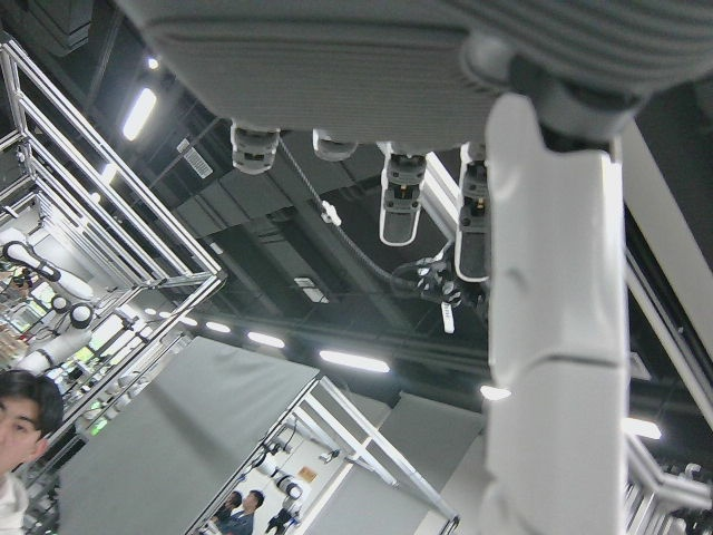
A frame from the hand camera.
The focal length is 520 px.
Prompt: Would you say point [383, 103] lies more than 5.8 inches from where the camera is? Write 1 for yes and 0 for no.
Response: 0

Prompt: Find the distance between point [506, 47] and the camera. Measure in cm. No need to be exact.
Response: Point [506, 47] sits about 8 centimetres away.

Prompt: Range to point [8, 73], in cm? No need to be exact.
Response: It's 208 centimetres away.

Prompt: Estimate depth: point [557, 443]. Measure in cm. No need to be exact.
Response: Point [557, 443] sits about 8 centimetres away.

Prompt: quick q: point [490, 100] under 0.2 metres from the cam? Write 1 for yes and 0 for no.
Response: 1

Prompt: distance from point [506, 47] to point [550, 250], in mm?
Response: Looks like 34 millimetres.

